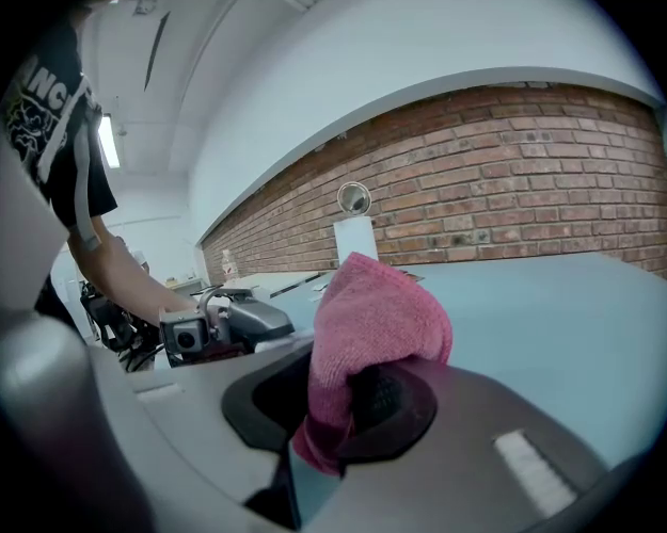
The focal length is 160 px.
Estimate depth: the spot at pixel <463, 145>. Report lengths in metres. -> about 0.401 meters
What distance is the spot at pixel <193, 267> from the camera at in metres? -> about 2.514 meters
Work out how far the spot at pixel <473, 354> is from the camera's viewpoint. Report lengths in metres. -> about 0.143 meters
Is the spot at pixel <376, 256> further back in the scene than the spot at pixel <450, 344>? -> yep
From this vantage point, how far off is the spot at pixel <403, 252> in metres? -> about 0.632 meters
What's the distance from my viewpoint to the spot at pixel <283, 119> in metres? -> about 0.682 meters
